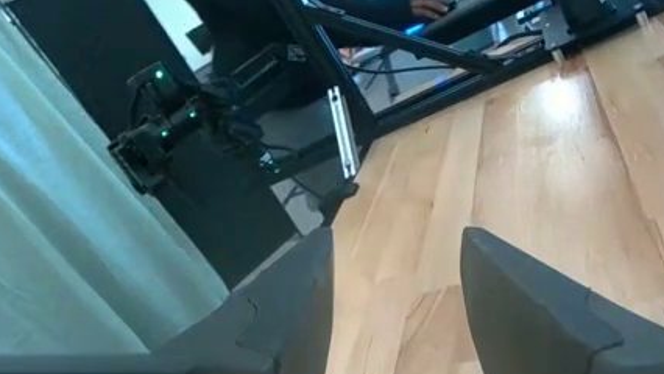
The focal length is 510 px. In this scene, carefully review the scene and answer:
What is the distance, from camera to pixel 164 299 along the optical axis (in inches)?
91.92

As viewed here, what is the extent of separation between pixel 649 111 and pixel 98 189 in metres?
2.252

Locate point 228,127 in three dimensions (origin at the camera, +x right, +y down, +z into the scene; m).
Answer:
(-0.181, -0.107, 0.903)

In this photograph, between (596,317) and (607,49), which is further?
(607,49)

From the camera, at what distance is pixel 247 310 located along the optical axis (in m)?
0.070

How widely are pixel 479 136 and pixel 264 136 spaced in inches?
18.16

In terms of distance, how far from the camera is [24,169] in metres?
2.051

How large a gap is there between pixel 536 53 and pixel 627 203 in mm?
379

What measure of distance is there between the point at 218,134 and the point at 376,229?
0.446 metres

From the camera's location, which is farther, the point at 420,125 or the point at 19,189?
the point at 19,189

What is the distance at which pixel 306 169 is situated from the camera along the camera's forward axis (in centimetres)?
91.6

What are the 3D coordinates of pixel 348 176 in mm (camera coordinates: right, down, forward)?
(25, -16, 749)

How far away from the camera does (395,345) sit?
387 millimetres

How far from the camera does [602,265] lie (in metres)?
0.331

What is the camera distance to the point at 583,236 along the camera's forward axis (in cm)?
36.5

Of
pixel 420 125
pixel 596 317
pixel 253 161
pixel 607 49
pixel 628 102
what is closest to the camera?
pixel 596 317

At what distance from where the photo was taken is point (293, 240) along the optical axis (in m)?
2.902

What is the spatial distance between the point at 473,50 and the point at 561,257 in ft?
1.468

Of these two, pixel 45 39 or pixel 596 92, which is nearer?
pixel 596 92

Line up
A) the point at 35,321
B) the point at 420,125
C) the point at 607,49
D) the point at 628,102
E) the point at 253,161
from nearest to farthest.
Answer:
1. the point at 628,102
2. the point at 607,49
3. the point at 420,125
4. the point at 253,161
5. the point at 35,321

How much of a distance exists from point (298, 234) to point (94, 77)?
130.2cm

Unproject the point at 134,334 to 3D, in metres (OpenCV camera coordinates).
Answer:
(-0.810, 0.604, 2.168)

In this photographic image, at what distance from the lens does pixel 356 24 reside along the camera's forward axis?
739 millimetres
